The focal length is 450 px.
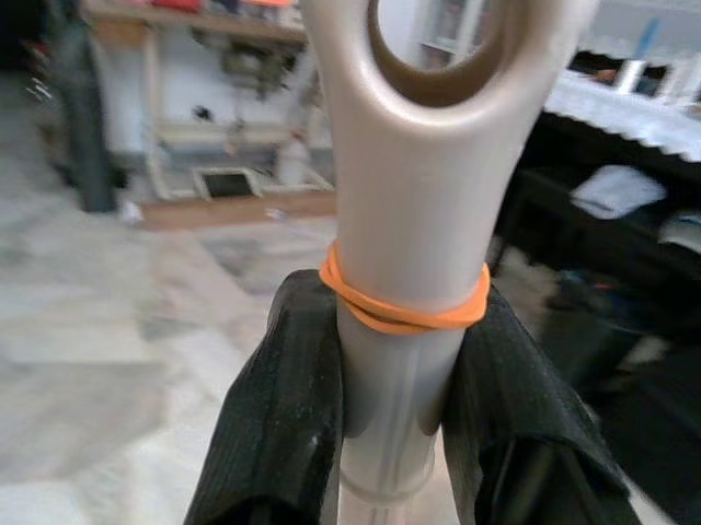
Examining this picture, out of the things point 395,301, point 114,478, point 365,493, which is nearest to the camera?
point 395,301

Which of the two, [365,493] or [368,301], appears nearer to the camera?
[368,301]

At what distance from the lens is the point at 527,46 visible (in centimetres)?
6.9

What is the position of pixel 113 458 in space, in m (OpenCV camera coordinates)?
(-0.475, 0.388, 0.877)

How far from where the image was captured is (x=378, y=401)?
7.3cm

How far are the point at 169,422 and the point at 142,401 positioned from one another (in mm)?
83

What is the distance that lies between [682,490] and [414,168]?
1.175 metres

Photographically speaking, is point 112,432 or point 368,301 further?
point 112,432

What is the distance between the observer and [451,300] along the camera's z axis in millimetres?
62

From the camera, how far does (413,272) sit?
0.061 m

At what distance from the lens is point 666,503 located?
94.7 centimetres

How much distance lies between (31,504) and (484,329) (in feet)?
3.395

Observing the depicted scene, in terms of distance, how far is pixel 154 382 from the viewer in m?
1.029

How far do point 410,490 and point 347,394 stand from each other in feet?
0.133

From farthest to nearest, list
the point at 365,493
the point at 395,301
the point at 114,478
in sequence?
the point at 114,478
the point at 365,493
the point at 395,301

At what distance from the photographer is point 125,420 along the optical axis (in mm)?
940

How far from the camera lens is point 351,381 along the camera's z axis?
0.072 m

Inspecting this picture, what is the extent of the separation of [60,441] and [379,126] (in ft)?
3.517

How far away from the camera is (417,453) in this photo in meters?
0.089

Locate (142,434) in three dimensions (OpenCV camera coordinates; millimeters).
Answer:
(-438, 359, 923)

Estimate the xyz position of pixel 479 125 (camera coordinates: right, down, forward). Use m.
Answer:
(0.021, -0.023, 0.073)
